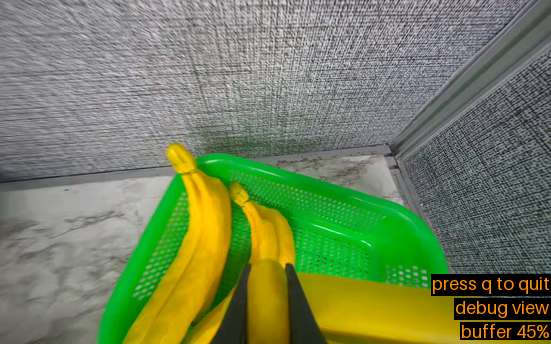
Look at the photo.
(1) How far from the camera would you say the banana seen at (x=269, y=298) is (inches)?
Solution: about 2.8 inches
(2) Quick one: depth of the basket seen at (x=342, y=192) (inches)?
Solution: about 10.7 inches
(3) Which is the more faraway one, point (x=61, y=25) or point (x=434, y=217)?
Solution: point (x=434, y=217)
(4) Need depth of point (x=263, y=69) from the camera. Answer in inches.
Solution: about 9.8 inches
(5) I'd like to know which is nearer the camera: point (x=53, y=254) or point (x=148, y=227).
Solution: point (x=148, y=227)
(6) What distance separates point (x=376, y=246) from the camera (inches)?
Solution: about 12.7 inches
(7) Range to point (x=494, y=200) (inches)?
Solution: about 11.8 inches
